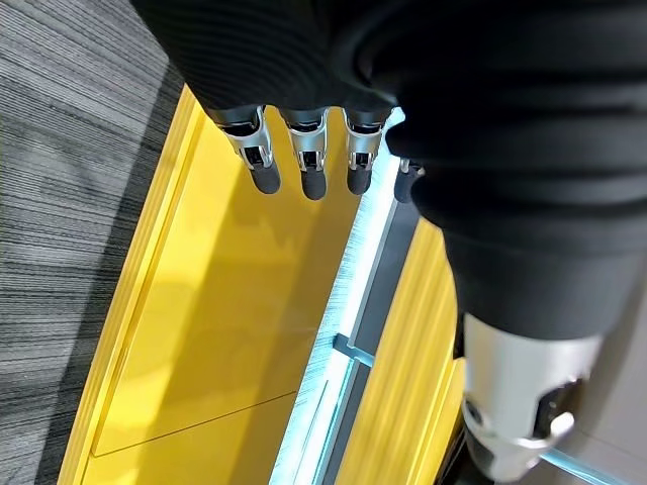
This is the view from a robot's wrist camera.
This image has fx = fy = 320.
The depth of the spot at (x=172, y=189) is 278 millimeters.
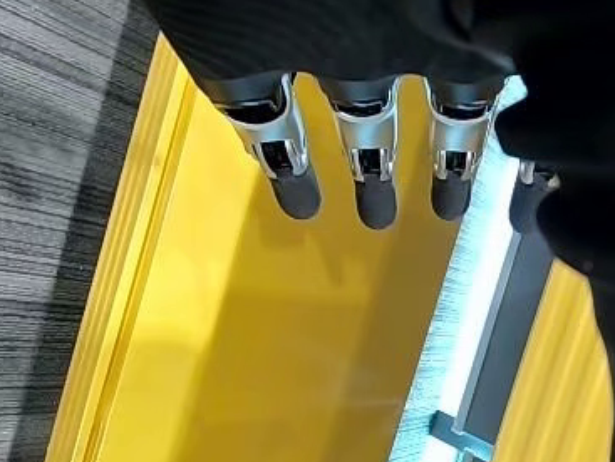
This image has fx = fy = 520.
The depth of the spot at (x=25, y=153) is 526 millimeters.
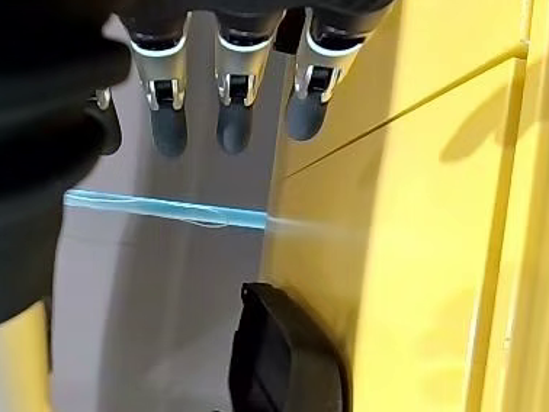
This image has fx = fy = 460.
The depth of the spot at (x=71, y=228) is 731 millimeters.
